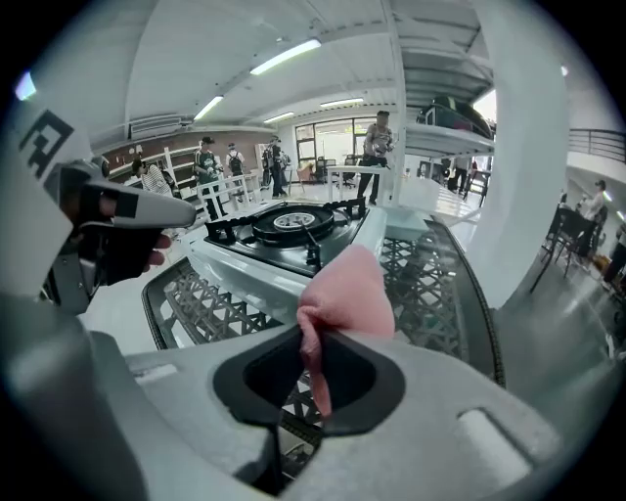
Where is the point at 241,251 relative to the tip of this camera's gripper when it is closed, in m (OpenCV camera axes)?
(-0.084, -0.051, 0.060)

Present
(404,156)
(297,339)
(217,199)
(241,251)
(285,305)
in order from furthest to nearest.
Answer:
1. (217,199)
2. (404,156)
3. (241,251)
4. (285,305)
5. (297,339)

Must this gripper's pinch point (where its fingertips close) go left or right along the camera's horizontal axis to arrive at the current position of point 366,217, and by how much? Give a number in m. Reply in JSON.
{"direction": "right", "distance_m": 0.089}

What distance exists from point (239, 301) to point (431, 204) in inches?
41.71

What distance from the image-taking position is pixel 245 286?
0.155 metres

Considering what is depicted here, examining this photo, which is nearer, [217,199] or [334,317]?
[334,317]

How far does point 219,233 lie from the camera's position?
20.8cm

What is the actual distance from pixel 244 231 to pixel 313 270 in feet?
0.486

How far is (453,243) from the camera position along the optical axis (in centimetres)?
30.7

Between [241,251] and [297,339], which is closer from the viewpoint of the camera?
[297,339]

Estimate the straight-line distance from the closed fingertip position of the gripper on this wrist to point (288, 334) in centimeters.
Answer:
2.3

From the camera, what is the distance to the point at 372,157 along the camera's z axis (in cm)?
218.1

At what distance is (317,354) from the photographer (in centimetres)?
9.1

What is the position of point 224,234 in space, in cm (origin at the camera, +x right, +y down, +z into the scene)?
(-14.7, -2.5, 21.2)

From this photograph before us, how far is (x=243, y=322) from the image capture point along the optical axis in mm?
183

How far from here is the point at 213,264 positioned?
17.4cm

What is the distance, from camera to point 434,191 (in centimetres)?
108.1

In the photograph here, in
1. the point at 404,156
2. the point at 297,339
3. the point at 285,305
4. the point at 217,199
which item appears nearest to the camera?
the point at 297,339

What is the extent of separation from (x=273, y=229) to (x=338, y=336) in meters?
0.177

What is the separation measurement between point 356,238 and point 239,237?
167 millimetres

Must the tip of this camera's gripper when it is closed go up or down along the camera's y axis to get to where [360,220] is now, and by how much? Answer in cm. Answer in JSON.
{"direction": "up", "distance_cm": 9.9}

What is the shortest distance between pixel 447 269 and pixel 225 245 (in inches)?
15.51

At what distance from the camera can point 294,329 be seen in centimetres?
9.4

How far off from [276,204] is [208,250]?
205 mm

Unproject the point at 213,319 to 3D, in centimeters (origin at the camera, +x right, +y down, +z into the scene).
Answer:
(-15.6, 10.6, 18.6)

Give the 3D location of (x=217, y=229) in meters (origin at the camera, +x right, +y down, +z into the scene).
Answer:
(-0.154, -0.032, 0.204)
